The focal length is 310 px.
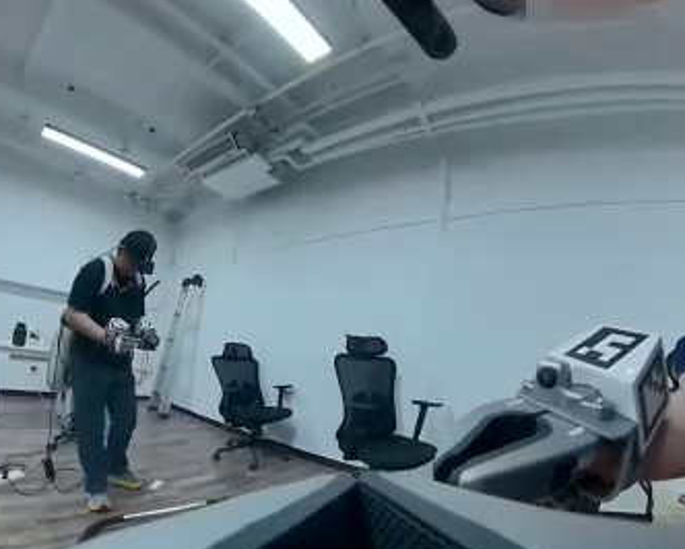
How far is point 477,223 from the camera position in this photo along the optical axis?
2.468 meters

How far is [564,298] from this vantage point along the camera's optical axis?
1896 mm

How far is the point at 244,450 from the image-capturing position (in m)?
2.721

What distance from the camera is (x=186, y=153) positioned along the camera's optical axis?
12.400 ft

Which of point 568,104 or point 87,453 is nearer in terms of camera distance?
point 87,453

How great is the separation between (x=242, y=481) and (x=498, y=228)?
282.4 cm

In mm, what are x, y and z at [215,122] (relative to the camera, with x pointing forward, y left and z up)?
(3707, 1586, 1963)

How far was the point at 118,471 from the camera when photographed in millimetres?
1633

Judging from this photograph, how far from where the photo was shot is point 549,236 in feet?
6.868

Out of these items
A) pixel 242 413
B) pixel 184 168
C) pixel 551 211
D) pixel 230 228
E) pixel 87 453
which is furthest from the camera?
pixel 230 228

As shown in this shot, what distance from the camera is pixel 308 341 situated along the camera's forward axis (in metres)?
3.071

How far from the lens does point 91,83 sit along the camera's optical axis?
9.476 ft

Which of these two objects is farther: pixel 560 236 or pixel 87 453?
pixel 560 236

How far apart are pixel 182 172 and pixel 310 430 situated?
3936 mm

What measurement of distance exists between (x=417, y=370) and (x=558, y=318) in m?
1.101

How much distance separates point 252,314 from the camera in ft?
12.195

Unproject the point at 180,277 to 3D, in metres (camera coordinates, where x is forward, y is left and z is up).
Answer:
(5.234, 2.889, 0.003)

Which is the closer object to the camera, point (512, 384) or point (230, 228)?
point (512, 384)

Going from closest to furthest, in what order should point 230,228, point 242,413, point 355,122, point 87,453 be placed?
point 87,453
point 242,413
point 355,122
point 230,228

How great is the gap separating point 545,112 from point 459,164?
91.4cm

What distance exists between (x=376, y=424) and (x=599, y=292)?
1815 millimetres

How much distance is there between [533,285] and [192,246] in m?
5.167

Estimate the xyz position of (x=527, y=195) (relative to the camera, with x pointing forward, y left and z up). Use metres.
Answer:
(2.295, -1.461, 0.669)
